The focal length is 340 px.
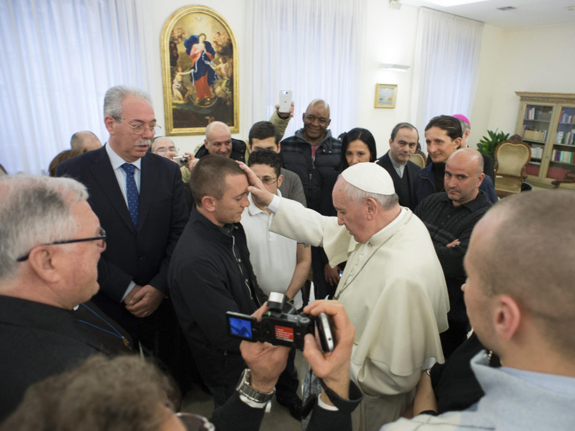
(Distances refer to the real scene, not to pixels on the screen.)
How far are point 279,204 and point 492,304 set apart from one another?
1533 millimetres

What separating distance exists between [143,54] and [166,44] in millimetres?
395

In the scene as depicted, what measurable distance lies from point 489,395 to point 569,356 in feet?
0.57

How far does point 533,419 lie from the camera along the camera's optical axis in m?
0.62

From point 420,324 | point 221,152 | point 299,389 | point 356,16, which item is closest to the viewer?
point 420,324

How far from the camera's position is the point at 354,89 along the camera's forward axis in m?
7.36

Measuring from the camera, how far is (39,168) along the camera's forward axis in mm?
4592

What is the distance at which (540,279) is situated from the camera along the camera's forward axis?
0.62 metres

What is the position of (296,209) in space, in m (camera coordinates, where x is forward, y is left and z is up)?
(2.17, -0.06, 0.04)

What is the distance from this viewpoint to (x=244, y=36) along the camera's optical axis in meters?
5.87

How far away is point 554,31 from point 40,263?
11.9 meters

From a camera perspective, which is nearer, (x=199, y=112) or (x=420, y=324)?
(x=420, y=324)

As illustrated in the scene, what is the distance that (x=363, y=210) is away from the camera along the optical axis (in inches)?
65.5

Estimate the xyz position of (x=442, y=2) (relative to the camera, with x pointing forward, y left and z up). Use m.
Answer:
(7.30, -3.36, 4.63)

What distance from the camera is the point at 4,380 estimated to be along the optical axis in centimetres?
82

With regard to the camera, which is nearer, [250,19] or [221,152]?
[221,152]

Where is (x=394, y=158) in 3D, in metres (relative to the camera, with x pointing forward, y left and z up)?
(3.34, -1.06, 0.57)

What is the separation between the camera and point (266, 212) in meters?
2.45

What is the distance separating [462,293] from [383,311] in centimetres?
94

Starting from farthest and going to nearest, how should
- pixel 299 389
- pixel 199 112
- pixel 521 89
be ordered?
pixel 521 89 > pixel 199 112 > pixel 299 389

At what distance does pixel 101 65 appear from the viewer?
4.77 meters

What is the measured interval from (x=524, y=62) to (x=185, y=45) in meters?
9.21

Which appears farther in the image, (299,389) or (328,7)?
(328,7)
